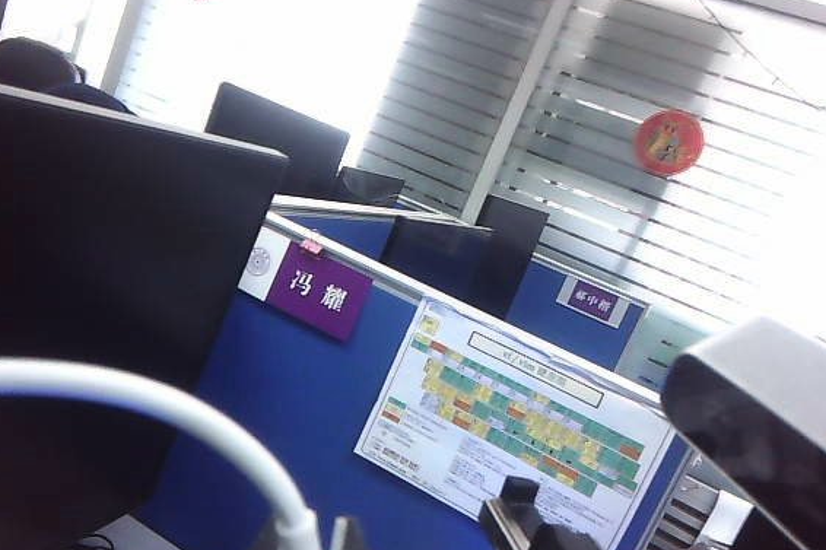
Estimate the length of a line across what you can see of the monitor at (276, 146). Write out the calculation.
Real span ~ 28.2 cm
Edges: (209, 118), (336, 172)
Span in pixels = sqrt((336 - 209)**2 + (172 - 118)**2) = 138 px
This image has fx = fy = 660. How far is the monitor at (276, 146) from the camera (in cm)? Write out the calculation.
Depth = focal length * real span / span in pixels = 660 * 28.2 / 138 = 134.9 cm
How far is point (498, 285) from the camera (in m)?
1.727
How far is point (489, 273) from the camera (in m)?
1.708
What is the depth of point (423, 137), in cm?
206.4
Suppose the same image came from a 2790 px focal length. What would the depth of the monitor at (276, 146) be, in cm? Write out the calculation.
Depth = focal length * real span / span in pixels = 2790 * 28.2 / 138 = 570.1 cm
